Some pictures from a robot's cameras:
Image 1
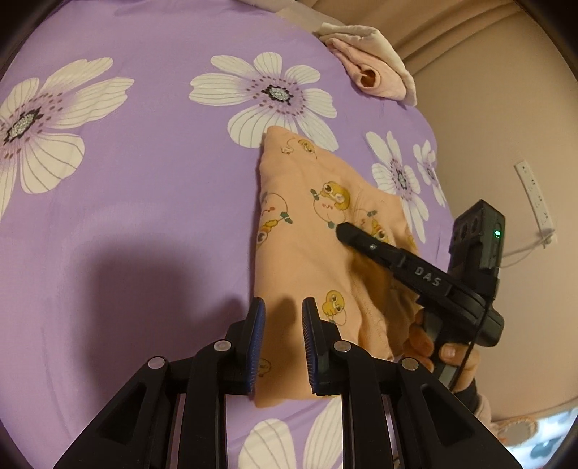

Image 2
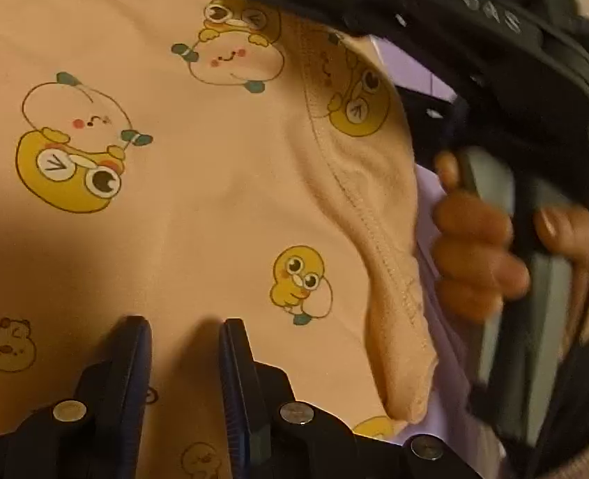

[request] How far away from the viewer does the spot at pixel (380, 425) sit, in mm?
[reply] Around 154 mm
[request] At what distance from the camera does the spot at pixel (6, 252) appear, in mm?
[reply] Around 95 mm
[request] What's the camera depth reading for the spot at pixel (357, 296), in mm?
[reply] Around 164 mm
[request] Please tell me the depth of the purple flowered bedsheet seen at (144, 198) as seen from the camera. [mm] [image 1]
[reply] Around 132 mm
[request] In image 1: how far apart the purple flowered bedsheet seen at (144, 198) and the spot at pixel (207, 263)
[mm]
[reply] Around 66 mm
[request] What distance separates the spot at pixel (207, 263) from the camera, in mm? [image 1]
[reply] Around 145 mm
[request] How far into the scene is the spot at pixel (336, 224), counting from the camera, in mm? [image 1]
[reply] Around 190 mm
